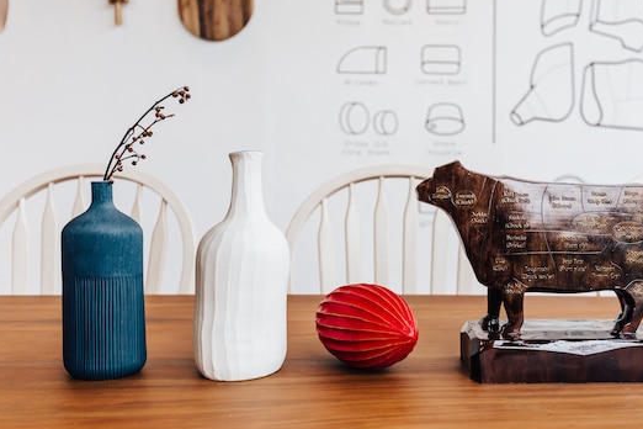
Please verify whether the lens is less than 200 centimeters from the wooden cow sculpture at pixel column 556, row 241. Yes.
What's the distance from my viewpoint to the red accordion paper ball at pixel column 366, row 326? 85.3 centimeters.
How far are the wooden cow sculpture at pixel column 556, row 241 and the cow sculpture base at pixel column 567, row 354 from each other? 11.1 centimeters.
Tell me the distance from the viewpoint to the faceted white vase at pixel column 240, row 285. 83.2 centimeters.
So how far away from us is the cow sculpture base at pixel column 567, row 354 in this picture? 83.8 centimeters.
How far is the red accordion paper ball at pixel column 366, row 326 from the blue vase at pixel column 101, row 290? 25.2 centimeters.
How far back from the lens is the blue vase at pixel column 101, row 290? 82.5 centimeters.
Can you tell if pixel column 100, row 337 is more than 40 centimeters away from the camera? Yes.
